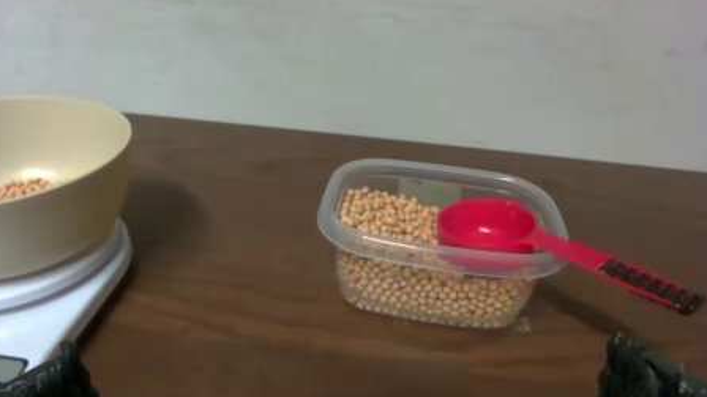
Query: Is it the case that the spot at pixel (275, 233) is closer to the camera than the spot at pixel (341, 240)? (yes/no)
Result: no
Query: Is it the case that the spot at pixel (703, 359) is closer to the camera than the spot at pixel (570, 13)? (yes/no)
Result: yes
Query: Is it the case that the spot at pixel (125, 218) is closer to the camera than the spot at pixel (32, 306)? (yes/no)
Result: no
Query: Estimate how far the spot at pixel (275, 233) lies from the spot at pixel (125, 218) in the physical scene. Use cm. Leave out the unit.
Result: 13
